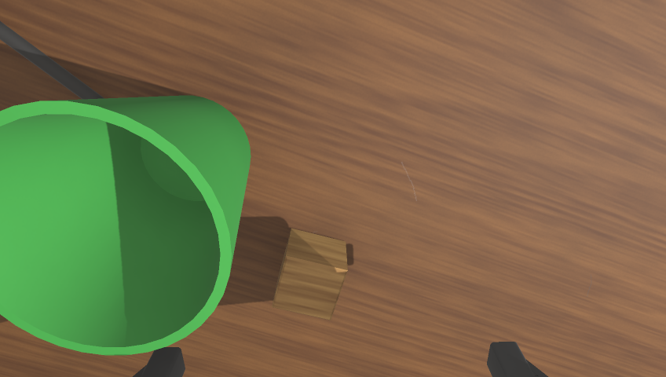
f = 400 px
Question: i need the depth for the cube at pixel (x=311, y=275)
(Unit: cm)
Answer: 17.9

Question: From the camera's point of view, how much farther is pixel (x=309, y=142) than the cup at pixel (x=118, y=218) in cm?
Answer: 2.6

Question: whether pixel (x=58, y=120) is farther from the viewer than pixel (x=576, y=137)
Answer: no

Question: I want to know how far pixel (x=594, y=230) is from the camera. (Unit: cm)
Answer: 20.3

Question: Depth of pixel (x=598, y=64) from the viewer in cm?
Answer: 17.4

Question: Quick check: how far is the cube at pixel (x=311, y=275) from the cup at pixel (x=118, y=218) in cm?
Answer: 8.3

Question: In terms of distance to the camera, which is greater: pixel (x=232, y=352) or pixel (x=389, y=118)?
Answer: pixel (x=232, y=352)

